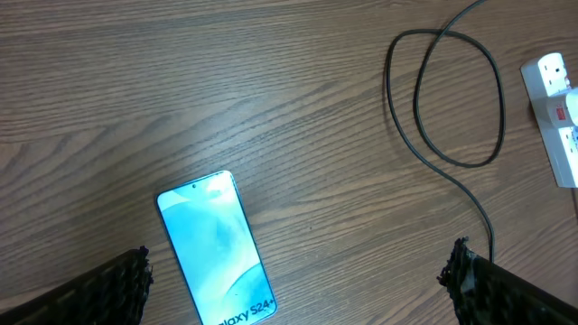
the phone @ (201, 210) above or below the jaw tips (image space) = Above.
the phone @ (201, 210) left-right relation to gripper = Left.
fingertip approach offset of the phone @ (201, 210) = 6 inches.
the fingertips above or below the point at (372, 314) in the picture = Above.
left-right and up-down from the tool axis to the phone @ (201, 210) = 3 inches to the left, then 4 inches down.
